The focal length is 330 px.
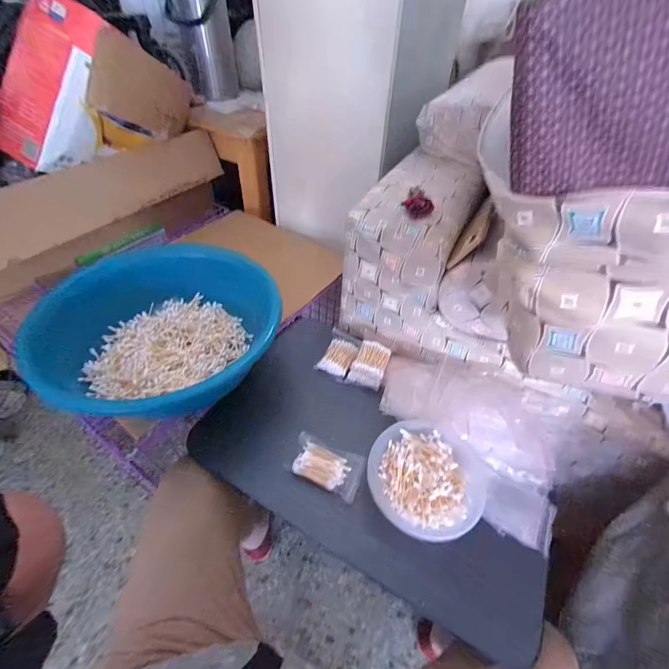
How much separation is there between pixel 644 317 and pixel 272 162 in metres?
0.87

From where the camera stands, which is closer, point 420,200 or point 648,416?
point 420,200

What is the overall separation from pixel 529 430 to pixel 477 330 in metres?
0.19

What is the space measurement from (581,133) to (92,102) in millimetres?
914

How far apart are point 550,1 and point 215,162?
1089 millimetres

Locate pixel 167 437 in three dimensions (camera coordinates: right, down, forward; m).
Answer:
(-0.300, 0.185, 0.592)

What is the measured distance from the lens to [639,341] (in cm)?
32.7

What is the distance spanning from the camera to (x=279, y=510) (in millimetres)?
895

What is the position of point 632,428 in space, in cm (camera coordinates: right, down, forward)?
(53.0, 16.8, 58.7)

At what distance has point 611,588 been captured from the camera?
1.770ft

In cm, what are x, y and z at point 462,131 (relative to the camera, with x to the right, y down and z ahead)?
(26.5, -41.9, 68.1)

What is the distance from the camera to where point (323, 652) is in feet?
2.44

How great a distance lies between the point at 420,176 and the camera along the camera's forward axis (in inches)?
25.76

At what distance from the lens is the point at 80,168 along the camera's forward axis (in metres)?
0.79

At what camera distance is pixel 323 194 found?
3.049ft

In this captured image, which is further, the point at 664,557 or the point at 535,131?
the point at 664,557

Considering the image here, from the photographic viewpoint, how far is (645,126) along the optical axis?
24.7 centimetres

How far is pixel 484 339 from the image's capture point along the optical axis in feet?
1.94

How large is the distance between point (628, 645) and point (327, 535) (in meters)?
0.61

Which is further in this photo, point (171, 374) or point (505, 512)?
point (171, 374)

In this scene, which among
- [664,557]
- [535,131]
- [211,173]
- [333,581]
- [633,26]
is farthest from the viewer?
[211,173]

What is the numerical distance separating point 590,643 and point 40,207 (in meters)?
1.47

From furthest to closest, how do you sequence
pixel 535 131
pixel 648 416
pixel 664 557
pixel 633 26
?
pixel 648 416 > pixel 664 557 > pixel 535 131 > pixel 633 26
